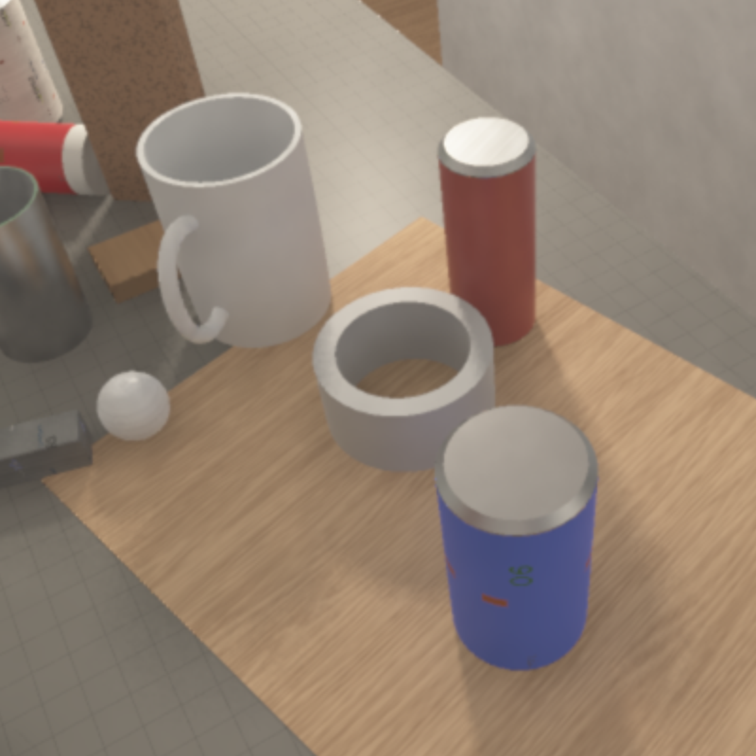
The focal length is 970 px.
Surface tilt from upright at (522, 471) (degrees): 90
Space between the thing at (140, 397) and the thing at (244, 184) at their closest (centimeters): 2.9
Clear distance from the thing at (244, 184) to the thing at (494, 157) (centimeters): 8.1
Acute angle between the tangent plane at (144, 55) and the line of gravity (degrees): 0
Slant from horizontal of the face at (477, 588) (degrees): 90
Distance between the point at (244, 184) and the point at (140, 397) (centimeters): 13.3
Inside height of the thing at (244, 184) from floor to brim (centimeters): 11.9
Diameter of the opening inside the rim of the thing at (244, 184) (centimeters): 8.6
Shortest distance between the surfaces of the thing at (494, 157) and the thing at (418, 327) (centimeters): 0.8
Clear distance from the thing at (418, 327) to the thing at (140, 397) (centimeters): 8.9
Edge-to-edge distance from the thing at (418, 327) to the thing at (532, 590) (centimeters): 6.9
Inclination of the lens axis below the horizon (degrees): 46
